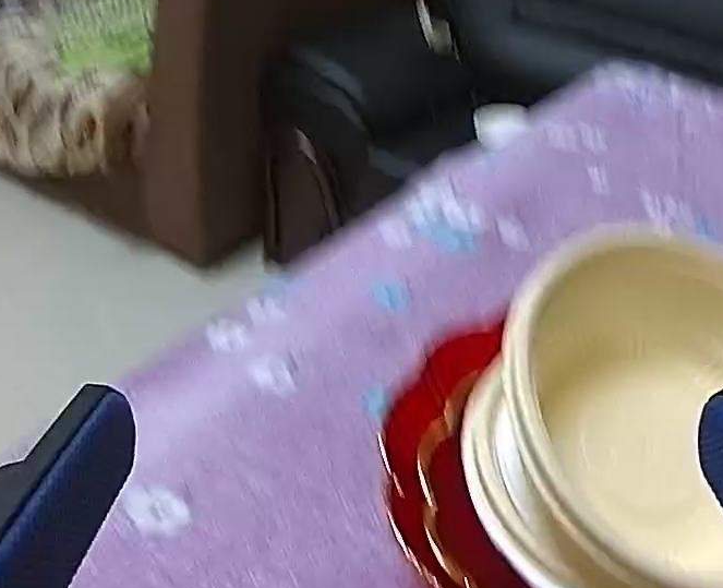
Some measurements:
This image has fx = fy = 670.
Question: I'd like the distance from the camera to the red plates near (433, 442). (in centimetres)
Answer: About 24.9 centimetres from the camera.

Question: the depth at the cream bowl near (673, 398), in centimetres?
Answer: Roughly 25.2 centimetres.

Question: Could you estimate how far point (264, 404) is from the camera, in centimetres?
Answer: Maybe 30.9 centimetres.

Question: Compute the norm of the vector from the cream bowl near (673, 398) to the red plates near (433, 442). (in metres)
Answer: About 0.100 metres, straight-line.

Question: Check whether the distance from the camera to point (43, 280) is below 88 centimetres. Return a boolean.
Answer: false

